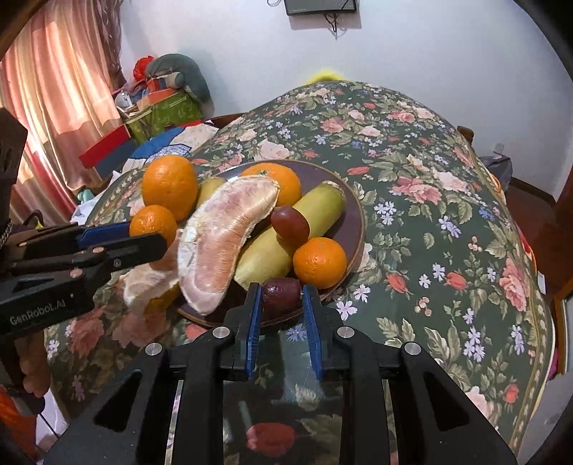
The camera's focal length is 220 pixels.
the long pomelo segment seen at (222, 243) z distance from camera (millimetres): 135
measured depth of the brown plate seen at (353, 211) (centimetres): 18.2
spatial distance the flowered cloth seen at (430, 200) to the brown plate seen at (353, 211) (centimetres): 9.9
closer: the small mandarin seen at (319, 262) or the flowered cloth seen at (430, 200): small mandarin
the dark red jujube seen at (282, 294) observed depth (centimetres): 11.8
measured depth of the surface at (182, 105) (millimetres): 1299
